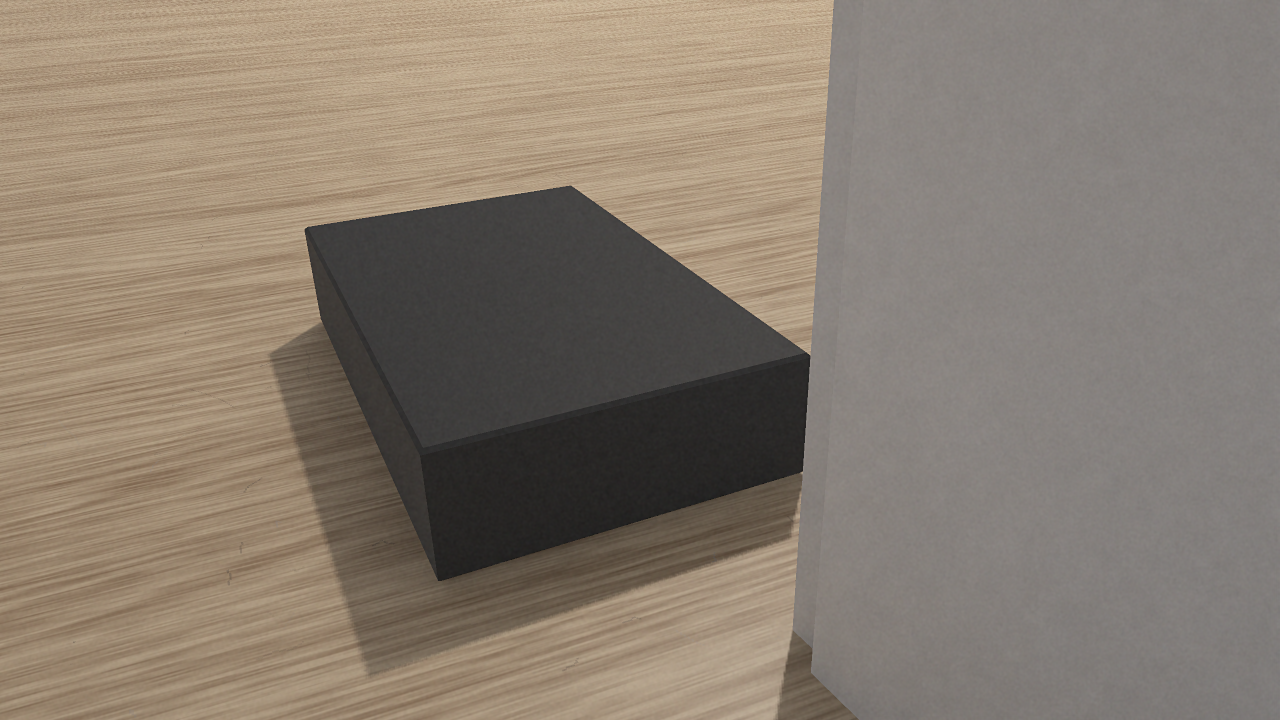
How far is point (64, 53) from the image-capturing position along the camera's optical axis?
657mm

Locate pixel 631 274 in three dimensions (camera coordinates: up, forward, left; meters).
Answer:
(0.019, 0.222, 0.002)

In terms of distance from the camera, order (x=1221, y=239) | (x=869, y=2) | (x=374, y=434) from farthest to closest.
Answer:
1. (x=374, y=434)
2. (x=869, y=2)
3. (x=1221, y=239)

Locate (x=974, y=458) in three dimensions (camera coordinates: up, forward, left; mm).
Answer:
(-11, 109, -37)

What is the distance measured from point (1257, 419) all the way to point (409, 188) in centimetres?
33.2

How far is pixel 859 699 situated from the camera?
0.141 m

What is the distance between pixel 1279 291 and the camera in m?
0.076

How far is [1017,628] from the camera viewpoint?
0.110 metres

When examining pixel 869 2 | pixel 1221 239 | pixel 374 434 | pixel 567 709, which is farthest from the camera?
pixel 374 434

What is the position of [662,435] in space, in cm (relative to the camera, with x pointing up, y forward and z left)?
(-1.4, 17.8, -0.4)

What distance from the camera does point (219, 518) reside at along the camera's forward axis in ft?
0.619

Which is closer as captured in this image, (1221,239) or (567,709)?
(1221,239)

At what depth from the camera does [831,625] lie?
14.2cm

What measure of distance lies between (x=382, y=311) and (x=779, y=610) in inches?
4.03

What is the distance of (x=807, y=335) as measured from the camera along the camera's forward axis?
254mm

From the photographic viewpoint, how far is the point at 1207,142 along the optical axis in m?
0.078

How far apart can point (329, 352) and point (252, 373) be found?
0.019m

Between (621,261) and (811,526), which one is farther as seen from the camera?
(621,261)

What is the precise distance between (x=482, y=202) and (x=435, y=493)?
0.126m

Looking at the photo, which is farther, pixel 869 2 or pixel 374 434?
pixel 374 434

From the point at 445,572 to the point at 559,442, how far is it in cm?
3.0

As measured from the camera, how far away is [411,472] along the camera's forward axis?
0.562 feet

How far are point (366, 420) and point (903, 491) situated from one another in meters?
0.135
